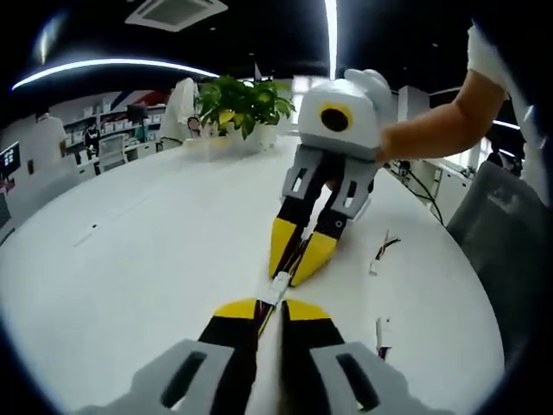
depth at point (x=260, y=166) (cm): 49.5
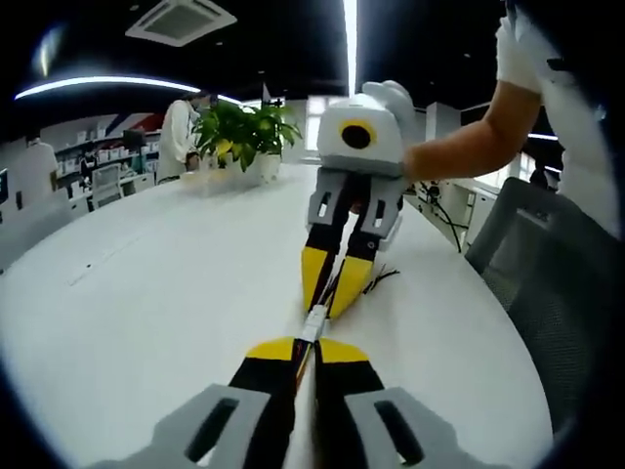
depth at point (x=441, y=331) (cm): 14.8
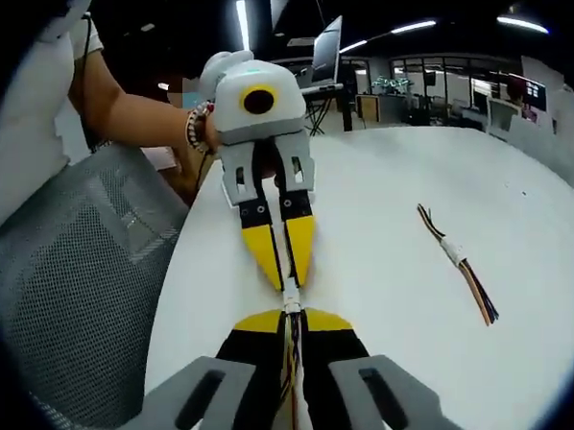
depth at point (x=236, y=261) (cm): 19.9
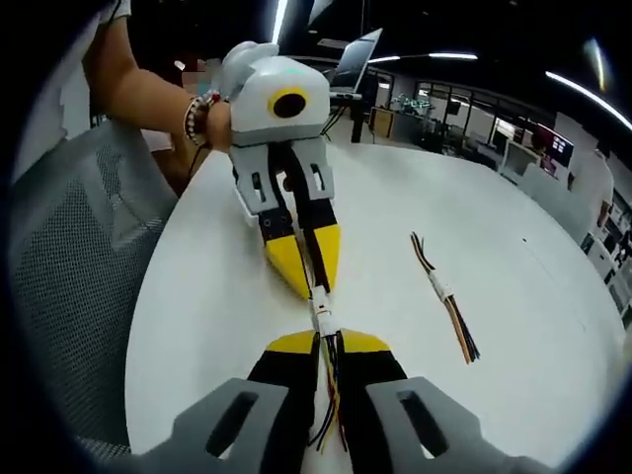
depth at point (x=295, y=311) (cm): 15.5
